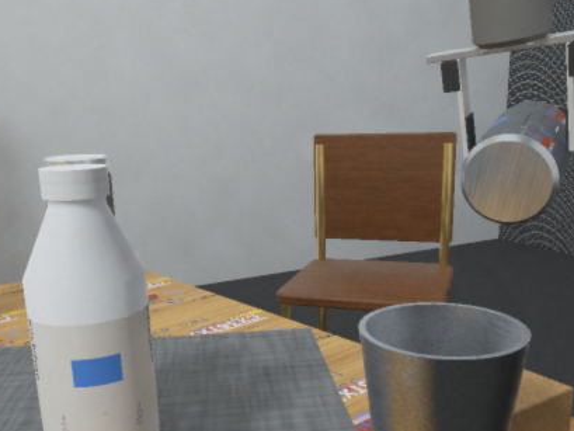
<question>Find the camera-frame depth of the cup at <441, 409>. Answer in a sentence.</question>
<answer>The depth at the cup at <441, 409> is 0.252 meters.</answer>
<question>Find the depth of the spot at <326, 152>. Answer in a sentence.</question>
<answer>The depth at the spot at <326, 152> is 1.961 meters.</answer>
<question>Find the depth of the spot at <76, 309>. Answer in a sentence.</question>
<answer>The depth at the spot at <76, 309> is 0.271 meters.</answer>
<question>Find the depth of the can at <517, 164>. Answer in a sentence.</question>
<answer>The depth at the can at <517, 164> is 0.491 meters.</answer>
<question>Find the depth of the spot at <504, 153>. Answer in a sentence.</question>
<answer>The depth at the spot at <504, 153> is 0.492 meters.</answer>
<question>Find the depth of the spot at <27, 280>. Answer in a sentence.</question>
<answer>The depth at the spot at <27, 280> is 0.279 meters.</answer>
